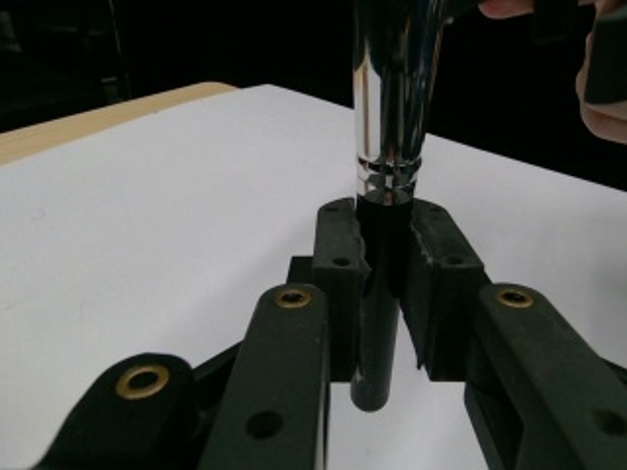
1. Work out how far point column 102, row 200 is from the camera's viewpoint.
About 31.2 cm.
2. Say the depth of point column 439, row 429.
About 18.9 cm.
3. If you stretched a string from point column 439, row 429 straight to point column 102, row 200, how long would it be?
About 26.5 cm.
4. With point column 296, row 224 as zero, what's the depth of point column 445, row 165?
About 11.6 cm.
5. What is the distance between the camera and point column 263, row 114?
About 49.1 cm.
